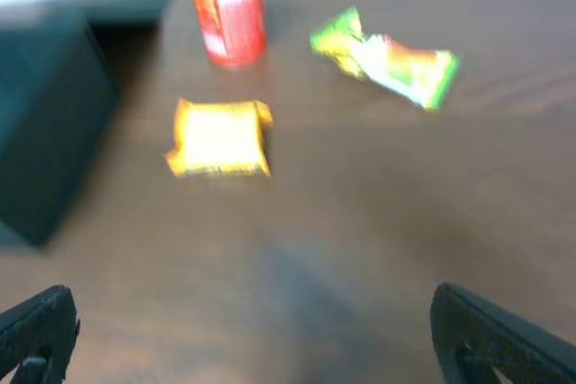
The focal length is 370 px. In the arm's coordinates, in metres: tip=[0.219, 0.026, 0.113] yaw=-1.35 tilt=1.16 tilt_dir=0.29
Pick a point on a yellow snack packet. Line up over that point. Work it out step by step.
Yellow snack packet: at (220, 136)
Where the gripper would land: below the image
Error right in the image ~ -0.038 m
Error up in the image ~ 0.178 m
Image right, in the arm's axes = (cos(yaw), sin(yaw)) = (cos(-1.35), sin(-1.35)) = (0.219, -0.976)
Image up, in the arm's axes = (-sin(yaw), cos(yaw)) = (0.976, 0.219)
Move = error right * image right + error up * image up = -0.038 * (0.219, -0.976) + 0.178 * (0.976, 0.219) = (0.165, 0.076) m
Target = tip + move = (0.219, 0.026) + (0.165, 0.076) = (0.384, 0.102) m
Length of the move = sqrt(0.165**2 + 0.076**2) = 0.182 m
Lined up before the move (within 0.02 m)? 0.182 >= 0.02, so no
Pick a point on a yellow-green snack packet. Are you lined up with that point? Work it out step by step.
Yellow-green snack packet: at (340, 36)
Where the gripper would land: below the image
Error right in the image ~ 0.069 m
Error up in the image ~ 0.281 m
Image right, in the arm's axes = (cos(yaw), sin(yaw)) = (cos(-1.35), sin(-1.35)) = (0.219, -0.976)
Image up, in the arm's axes = (-sin(yaw), cos(yaw)) = (0.976, 0.219)
Move = error right * image right + error up * image up = 0.069 * (0.219, -0.976) + 0.281 * (0.976, 0.219) = (0.289, -0.006) m
Target = tip + move = (0.219, 0.026) + (0.289, -0.006) = (0.508, 0.020) m
Length of the move = sqrt(0.289**2 + (-0.006)**2) = 0.289 m
Lined up (within 0.02 m)? 0.289 >= 0.02, so no
